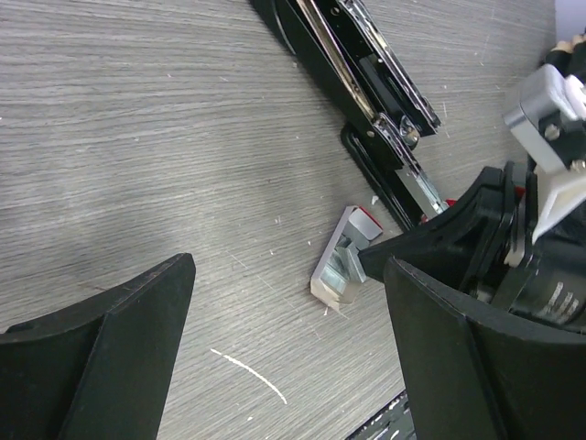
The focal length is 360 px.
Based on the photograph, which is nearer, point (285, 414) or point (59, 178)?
point (59, 178)

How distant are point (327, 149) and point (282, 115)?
4.7cm

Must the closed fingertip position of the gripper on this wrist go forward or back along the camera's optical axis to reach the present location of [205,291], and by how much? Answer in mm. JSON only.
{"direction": "forward", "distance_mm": 71}

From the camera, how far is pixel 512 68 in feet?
1.609

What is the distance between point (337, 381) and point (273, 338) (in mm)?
80

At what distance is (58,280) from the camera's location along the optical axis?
173mm

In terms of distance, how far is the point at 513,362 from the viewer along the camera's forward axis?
0.063 m

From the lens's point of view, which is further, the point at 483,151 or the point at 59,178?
the point at 483,151

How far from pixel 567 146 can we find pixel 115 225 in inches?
8.67

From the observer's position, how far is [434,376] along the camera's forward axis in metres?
0.096

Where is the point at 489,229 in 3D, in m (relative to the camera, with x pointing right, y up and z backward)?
(0.104, -0.004, -0.189)

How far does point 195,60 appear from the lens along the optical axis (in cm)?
21.4

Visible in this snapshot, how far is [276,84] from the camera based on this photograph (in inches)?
9.83

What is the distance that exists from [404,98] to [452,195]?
153mm

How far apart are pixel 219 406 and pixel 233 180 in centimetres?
14.5

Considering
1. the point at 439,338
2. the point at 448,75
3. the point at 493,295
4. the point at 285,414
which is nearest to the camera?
the point at 439,338

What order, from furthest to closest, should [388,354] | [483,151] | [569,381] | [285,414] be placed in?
1. [483,151]
2. [388,354]
3. [285,414]
4. [569,381]

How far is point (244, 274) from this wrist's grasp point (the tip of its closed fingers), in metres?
0.095

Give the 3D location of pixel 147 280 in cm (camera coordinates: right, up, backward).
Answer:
(-4.4, -1.8, -10.9)

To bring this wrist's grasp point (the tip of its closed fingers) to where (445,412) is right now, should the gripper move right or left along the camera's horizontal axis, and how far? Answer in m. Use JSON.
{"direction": "right", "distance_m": 0.041}

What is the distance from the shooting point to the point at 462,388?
0.081m

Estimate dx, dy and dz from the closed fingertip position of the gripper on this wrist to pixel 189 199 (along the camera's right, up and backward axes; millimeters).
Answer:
(-60, 30, -64)

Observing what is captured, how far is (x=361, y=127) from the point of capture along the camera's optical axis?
0.275 meters

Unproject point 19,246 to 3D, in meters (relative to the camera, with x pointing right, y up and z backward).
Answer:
(-0.126, -0.011, -0.164)

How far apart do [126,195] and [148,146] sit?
0.030 m

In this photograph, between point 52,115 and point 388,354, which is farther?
point 388,354

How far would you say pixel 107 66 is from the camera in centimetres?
18.5
